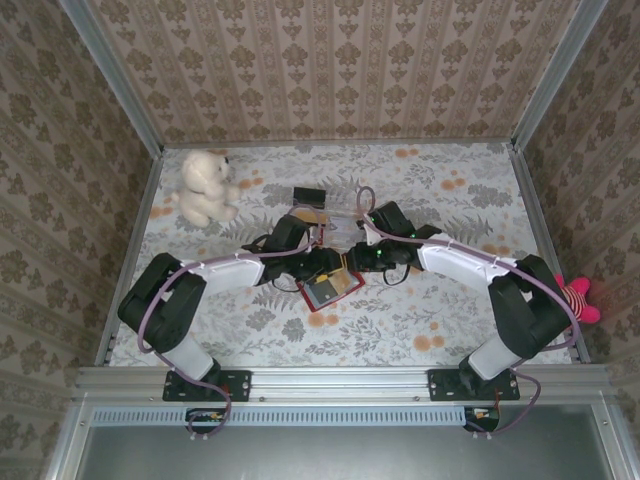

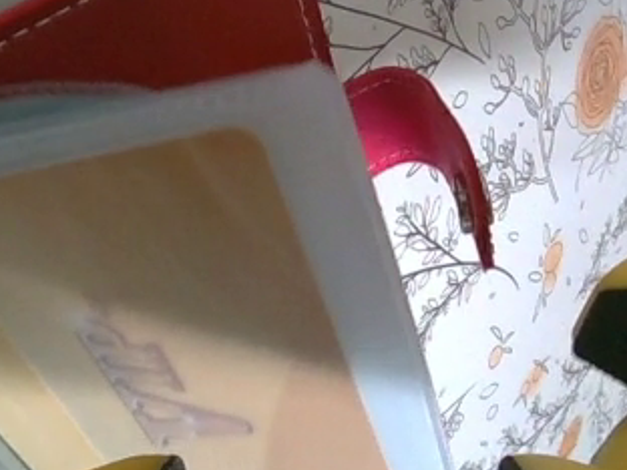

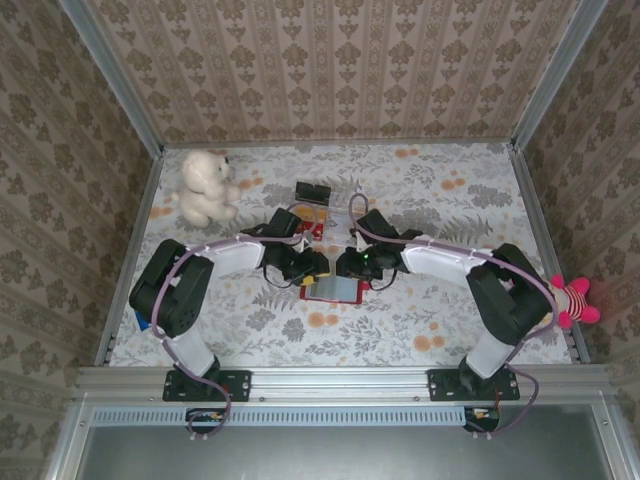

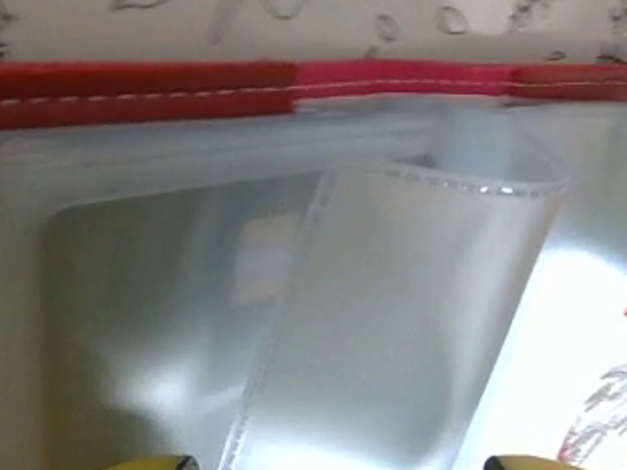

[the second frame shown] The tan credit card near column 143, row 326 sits 101 millimeters from the camera.
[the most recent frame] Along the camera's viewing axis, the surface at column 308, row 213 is 96 millimeters out.
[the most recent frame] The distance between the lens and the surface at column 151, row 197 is 82 millimeters.
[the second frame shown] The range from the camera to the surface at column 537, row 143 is 242 millimeters.
